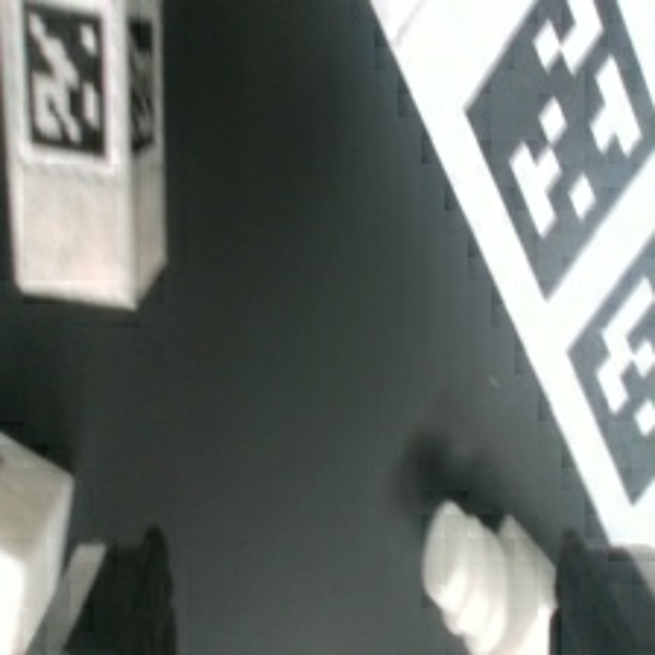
The camera is separated from point (211, 510) by 17.3 cm.
The distance between the lens and point (445, 355) is 16.5 cm.
The distance from the camera to point (97, 457) is 16.8 cm.
Relative to the camera, point (182, 530) sits at a depth of 17.5 cm.
The distance of point (445, 355) from point (62, 334) is about 13.4 cm.
The distance from point (16, 425) to point (97, 457) is 2.9 cm.
From point (457, 413) to point (182, 530) it is 10.6 cm.
